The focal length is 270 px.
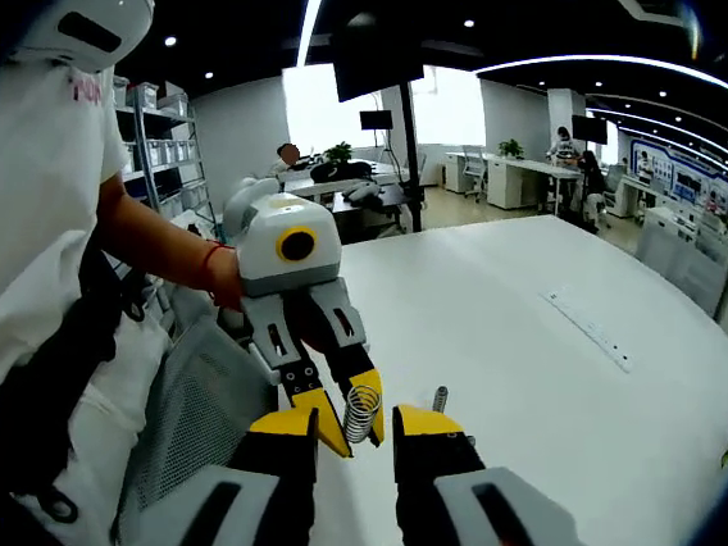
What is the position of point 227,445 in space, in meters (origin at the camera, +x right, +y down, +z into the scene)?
(-0.167, 0.211, 0.252)

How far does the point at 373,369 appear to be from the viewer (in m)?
0.17

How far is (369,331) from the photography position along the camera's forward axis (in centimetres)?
48.6

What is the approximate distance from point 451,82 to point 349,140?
2.42 meters

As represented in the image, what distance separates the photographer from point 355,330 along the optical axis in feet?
0.62

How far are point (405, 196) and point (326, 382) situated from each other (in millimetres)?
833

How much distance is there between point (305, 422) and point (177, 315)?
104.5cm

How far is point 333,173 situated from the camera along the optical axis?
221.0cm

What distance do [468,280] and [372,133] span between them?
4.37 m

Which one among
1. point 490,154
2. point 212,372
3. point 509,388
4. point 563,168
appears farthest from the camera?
point 490,154

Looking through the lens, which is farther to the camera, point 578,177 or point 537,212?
point 537,212

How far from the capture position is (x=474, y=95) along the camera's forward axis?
4220 millimetres

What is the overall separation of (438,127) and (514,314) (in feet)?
16.38

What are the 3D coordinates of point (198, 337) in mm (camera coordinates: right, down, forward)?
(-219, 84, 302)

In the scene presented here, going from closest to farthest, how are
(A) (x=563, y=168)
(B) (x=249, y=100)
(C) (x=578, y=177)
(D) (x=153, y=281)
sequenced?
(D) (x=153, y=281)
(C) (x=578, y=177)
(A) (x=563, y=168)
(B) (x=249, y=100)

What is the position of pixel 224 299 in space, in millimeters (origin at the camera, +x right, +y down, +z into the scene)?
(-136, 25, 239)

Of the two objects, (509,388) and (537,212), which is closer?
(509,388)

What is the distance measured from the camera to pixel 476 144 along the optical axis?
15.251 ft

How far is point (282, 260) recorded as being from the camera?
178 mm

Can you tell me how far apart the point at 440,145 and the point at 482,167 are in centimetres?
117.6

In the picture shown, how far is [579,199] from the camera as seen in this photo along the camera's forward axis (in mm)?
2937

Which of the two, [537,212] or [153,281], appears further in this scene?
[537,212]

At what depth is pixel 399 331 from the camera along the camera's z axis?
480 mm
